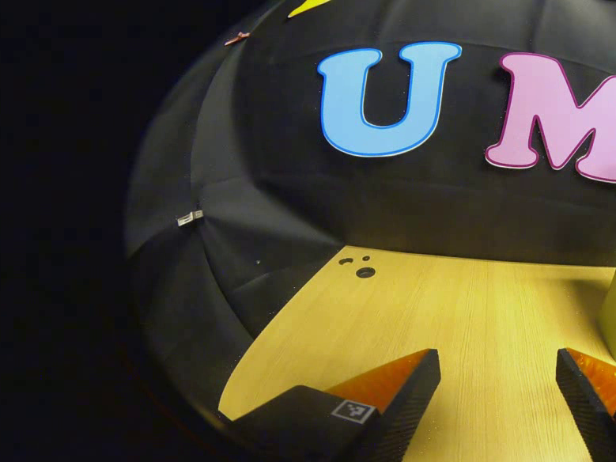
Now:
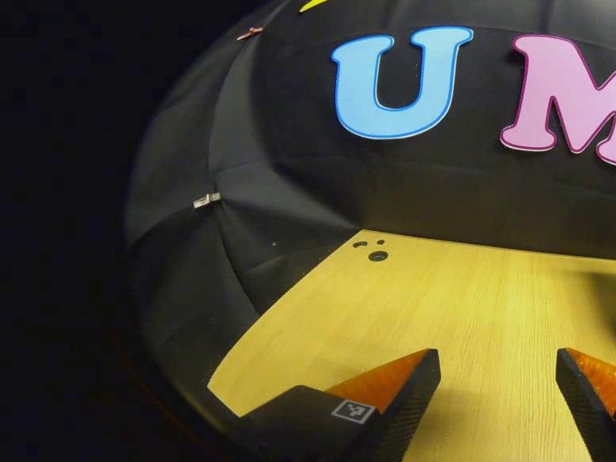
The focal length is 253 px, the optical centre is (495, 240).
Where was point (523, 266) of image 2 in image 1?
[506, 276]
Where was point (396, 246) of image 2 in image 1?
[382, 262]
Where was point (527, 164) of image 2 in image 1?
[510, 180]
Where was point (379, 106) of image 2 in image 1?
[366, 123]
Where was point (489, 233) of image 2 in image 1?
[473, 246]
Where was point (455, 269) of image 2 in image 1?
[443, 282]
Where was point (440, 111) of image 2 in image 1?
[427, 130]
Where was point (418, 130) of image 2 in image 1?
[405, 149]
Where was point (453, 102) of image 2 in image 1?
[440, 120]
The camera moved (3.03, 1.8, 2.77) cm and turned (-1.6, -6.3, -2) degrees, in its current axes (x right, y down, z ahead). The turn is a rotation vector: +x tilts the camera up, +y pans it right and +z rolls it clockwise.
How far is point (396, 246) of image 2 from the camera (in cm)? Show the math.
In image 1: (382, 262)
Lens distortion: too large to triangulate
Depth by eye ≈ 67.5 cm
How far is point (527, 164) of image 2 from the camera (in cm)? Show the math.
In image 1: (510, 180)
Lens distortion: too large to triangulate
Depth by eye ≈ 51.0 cm
